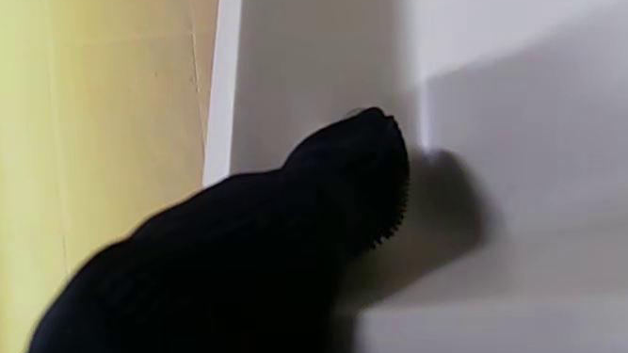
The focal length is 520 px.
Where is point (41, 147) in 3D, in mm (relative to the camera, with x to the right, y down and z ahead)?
(-185, -20, 354)

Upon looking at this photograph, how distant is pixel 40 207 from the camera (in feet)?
1.168

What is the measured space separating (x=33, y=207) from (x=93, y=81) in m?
0.096

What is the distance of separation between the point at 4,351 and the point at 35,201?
107 millimetres

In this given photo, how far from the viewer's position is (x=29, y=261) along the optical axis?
35.8 cm

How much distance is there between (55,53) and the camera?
350mm

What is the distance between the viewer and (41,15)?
0.348 metres

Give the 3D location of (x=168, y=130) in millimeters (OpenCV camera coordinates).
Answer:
(-99, -32, 354)

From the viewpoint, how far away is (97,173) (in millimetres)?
355

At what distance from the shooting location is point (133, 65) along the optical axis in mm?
350

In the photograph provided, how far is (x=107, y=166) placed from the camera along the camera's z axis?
35.4cm

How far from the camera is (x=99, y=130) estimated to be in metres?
0.353

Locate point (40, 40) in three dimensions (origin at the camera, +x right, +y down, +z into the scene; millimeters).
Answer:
(-183, -91, 349)

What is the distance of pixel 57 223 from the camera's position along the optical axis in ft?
1.170

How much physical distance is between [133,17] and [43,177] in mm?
125
